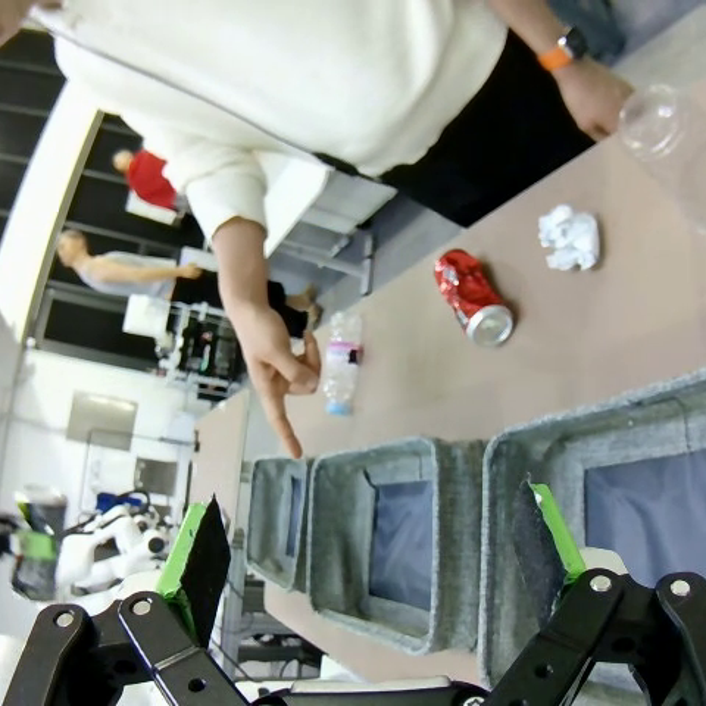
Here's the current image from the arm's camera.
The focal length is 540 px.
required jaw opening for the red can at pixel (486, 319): 5.1 centimetres.
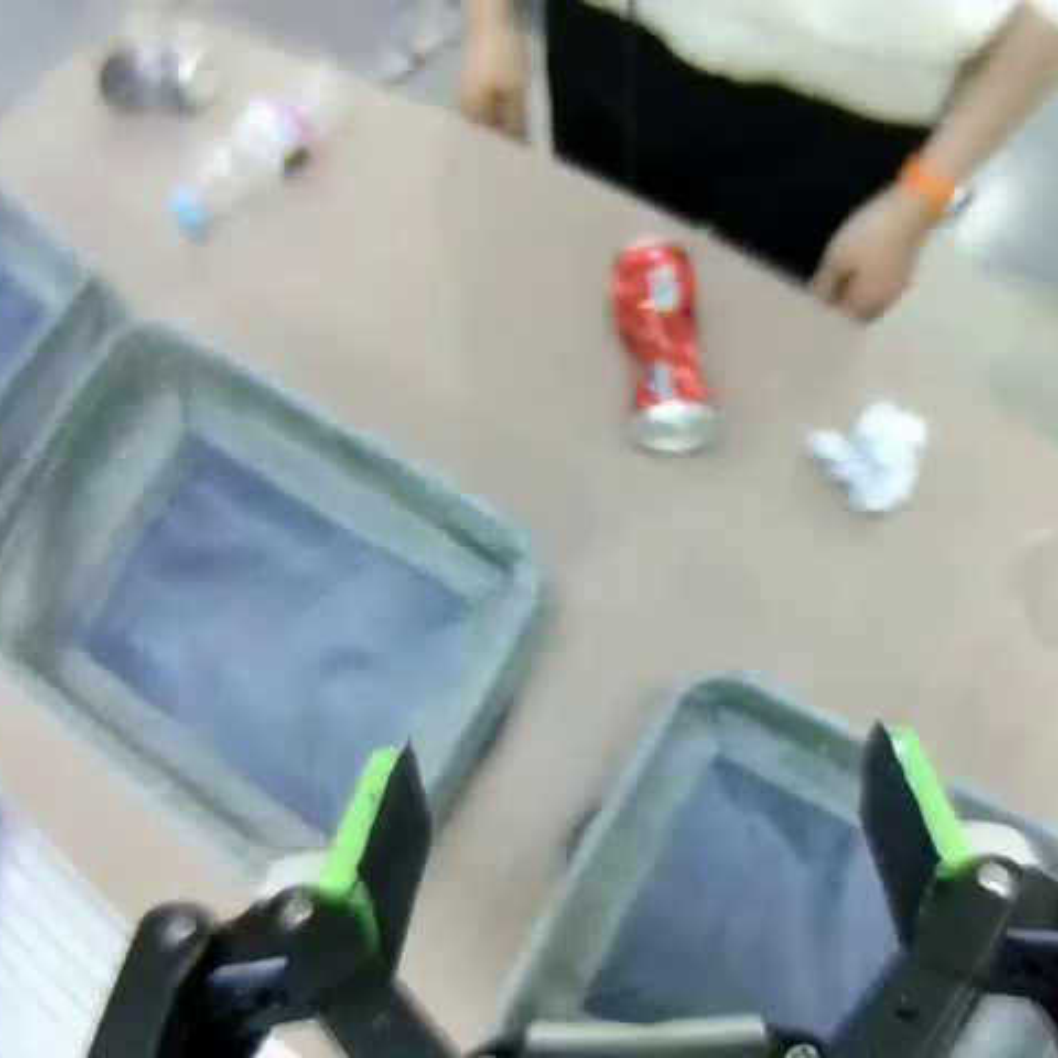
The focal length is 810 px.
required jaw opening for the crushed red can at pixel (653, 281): 4.1 centimetres.
